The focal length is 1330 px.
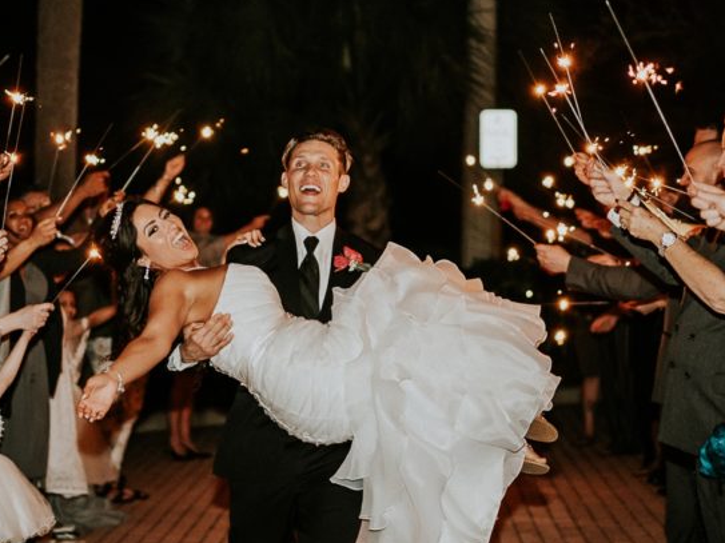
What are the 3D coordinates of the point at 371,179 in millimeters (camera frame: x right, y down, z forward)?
(101, -1021, 14713)

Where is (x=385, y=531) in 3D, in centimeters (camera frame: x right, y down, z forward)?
(9, 102, 524)

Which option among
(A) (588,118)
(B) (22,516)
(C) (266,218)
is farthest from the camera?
(A) (588,118)

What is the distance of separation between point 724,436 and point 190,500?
5929 mm

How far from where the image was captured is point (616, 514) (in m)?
10.3

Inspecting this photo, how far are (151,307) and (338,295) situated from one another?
763mm

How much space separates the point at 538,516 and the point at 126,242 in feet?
17.8

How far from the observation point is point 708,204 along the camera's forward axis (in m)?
4.74

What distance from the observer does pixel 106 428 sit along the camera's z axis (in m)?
10.4

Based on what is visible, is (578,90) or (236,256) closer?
(236,256)

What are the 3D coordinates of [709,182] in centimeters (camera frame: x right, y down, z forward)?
(183, -47, 713)

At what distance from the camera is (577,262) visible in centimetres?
715

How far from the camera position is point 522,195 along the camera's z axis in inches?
620

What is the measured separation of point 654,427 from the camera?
1167 centimetres

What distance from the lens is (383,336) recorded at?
521 cm

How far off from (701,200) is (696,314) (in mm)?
1496

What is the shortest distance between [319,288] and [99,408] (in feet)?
4.43

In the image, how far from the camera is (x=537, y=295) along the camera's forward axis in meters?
13.5

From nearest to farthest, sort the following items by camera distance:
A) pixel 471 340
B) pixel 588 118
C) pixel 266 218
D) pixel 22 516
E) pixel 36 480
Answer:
pixel 471 340, pixel 22 516, pixel 36 480, pixel 266 218, pixel 588 118

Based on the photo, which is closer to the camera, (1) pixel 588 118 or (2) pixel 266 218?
(2) pixel 266 218

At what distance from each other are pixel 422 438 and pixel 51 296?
374cm

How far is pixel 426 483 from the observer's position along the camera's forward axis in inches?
203

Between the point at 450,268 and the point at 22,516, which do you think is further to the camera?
the point at 22,516
